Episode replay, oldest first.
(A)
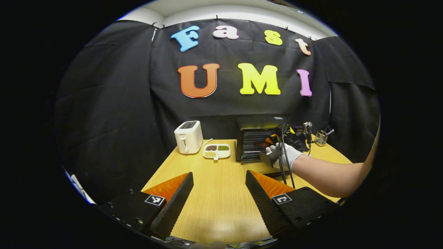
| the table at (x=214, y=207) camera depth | 25 cm. |
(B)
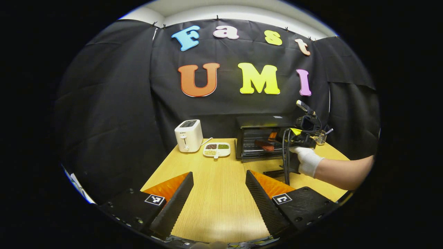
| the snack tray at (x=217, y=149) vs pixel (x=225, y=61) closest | The snack tray at (x=217, y=149). |
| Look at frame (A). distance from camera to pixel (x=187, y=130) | 54 cm. |
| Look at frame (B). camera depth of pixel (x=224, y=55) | 67 cm. |
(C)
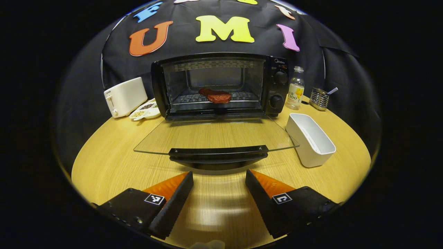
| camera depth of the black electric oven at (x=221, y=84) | 42 cm. |
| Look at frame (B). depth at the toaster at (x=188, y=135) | 55 cm. |
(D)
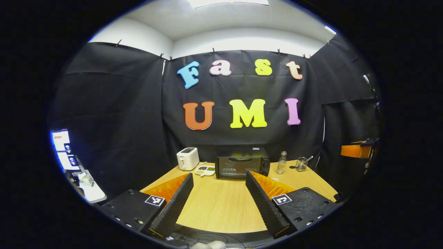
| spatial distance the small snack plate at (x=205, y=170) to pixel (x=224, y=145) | 32 cm. |
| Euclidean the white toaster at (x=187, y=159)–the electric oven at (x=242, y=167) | 39 cm. |
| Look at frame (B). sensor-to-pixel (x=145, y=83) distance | 61 cm. |
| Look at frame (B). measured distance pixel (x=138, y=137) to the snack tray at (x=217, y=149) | 54 cm. |
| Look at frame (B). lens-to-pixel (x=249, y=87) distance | 74 cm. |
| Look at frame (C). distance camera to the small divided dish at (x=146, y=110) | 34 cm. |
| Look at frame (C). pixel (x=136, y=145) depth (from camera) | 20 cm. |
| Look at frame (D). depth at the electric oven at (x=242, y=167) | 60 cm. |
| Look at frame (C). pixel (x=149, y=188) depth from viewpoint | 8 cm. |
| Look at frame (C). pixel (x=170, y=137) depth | 23 cm. |
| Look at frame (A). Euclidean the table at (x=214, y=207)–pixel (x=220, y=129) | 61 cm. |
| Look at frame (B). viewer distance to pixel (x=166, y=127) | 81 cm. |
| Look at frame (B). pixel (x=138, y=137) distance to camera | 60 cm. |
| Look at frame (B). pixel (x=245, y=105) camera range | 77 cm. |
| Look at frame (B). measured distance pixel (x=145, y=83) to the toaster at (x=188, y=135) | 56 cm. |
